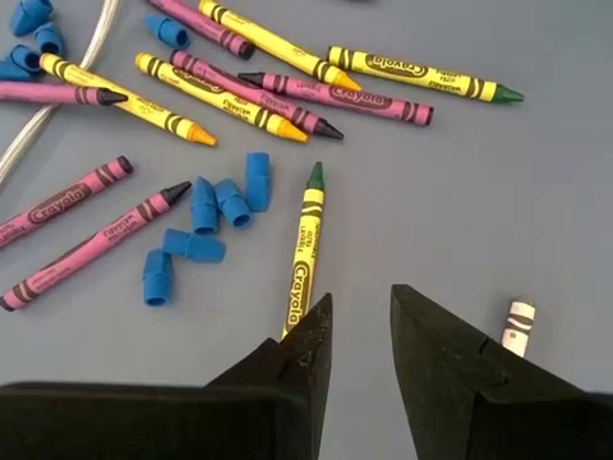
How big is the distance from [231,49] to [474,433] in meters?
0.194

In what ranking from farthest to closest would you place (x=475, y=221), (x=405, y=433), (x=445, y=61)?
(x=445, y=61) → (x=475, y=221) → (x=405, y=433)

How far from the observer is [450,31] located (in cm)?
20.2

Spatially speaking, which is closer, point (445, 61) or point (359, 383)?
point (359, 383)

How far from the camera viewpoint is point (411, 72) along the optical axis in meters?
0.191

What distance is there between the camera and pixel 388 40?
0.663ft

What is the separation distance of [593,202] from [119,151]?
0.699ft

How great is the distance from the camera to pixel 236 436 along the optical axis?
3.6 centimetres

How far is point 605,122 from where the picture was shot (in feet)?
0.606

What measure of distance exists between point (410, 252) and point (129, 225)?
0.393 ft

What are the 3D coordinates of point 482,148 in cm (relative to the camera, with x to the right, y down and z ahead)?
(7.9, -3.6, 18.4)

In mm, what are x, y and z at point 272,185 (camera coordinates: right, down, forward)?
(-15, -20, 185)

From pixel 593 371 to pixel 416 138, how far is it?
118mm

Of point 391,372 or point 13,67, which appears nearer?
point 391,372

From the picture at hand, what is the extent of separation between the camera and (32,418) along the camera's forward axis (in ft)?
0.118

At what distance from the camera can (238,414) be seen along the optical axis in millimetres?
35

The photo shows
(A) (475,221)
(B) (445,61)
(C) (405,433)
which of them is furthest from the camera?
(B) (445,61)

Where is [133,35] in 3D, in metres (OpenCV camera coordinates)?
(-0.088, -0.099, 0.211)

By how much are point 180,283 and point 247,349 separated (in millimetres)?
40

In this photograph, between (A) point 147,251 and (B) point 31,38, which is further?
(B) point 31,38

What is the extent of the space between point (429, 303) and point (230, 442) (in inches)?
2.64

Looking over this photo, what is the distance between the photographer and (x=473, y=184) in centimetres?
18.0

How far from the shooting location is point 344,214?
7.07 inches
